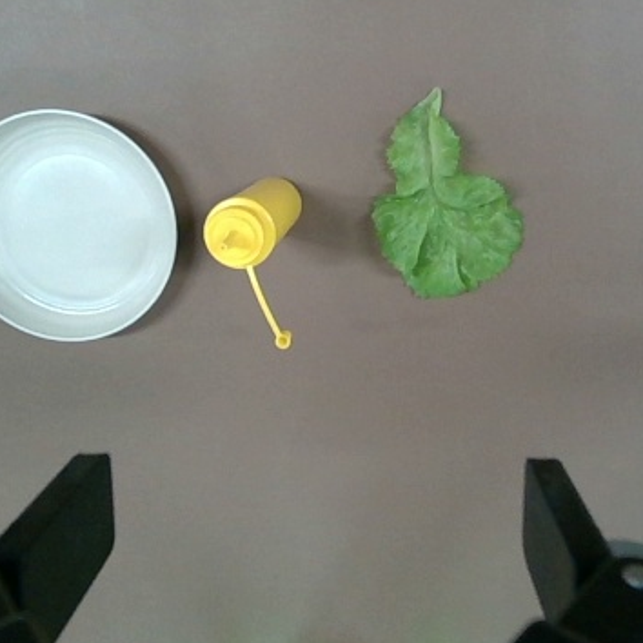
Question: Is less or more of the cream plate @ 62,224 found on the photo's left half than on its right half? Answer in JSON.
Answer: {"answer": "more"}

Question: If the gripper were lined up over the green lettuce leaf @ 442,217 but meant to reach the yellow squeeze bottle @ 255,224, which way should it shift in the image, right or left? Answer in JSON.
Answer: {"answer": "left"}

Question: Does hugging the left side of the frame give more or less clearance from the green lettuce leaf @ 442,217 than hugging the right side? Answer in JSON.
Answer: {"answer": "more"}

